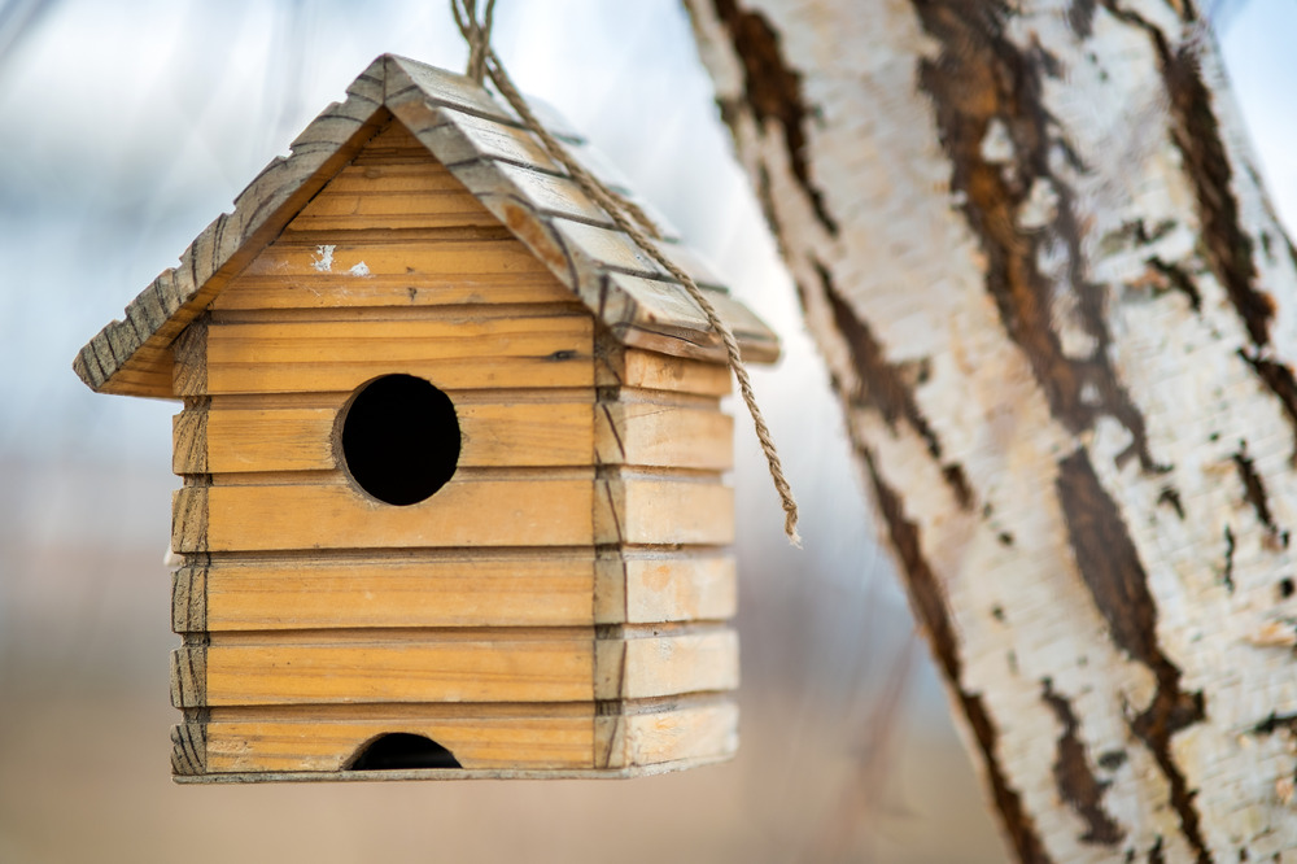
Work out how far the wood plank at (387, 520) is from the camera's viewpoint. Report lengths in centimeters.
56.4 cm.
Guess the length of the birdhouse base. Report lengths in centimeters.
15.8 cm.
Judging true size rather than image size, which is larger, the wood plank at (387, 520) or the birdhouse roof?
The birdhouse roof.
